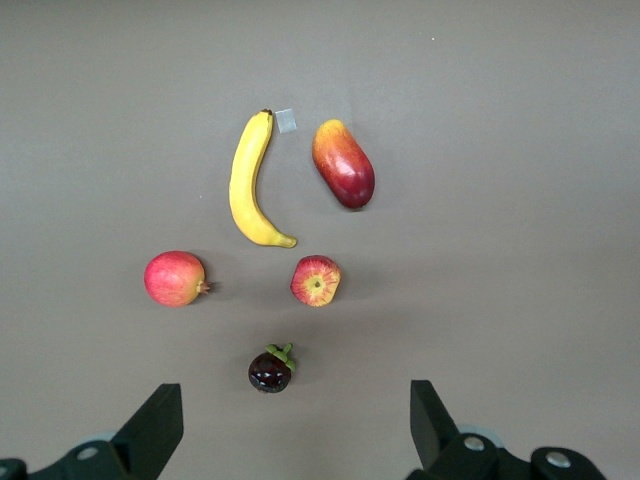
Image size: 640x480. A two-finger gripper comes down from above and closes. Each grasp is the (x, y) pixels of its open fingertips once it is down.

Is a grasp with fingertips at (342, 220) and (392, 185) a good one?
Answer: No

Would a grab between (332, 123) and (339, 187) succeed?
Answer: No

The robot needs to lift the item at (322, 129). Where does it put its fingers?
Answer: [[317, 183], [369, 148]]

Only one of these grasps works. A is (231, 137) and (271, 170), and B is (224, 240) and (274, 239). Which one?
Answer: A

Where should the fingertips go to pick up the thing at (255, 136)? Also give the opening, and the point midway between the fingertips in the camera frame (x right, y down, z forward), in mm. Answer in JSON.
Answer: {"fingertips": [[225, 189], [265, 182]], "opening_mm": 58, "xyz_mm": [-109, -82, 543]}

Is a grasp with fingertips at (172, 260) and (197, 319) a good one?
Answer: No

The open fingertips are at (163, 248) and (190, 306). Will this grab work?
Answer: Yes

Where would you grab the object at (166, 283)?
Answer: [[158, 250], [193, 304]]

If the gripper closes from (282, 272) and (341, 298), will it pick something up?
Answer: Yes

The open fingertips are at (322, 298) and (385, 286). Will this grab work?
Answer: No

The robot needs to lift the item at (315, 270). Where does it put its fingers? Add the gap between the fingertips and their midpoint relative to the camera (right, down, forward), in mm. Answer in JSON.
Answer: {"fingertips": [[286, 273], [346, 281]], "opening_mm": 84, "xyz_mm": [-10, 46, 539]}

